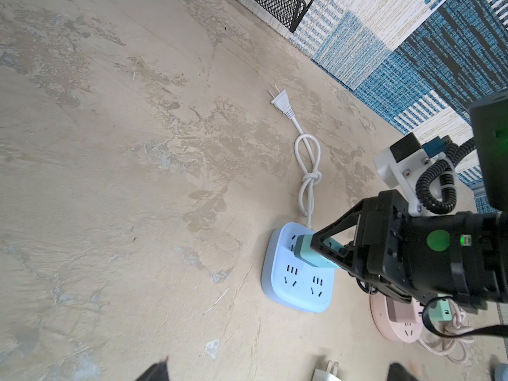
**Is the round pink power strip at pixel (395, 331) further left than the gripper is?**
no

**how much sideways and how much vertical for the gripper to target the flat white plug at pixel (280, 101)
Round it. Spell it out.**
zero centimetres to the right and five centimetres up

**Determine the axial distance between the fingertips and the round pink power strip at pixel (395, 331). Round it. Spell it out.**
twenty-one centimetres

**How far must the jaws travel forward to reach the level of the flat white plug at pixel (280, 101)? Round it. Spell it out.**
thirty-five centimetres

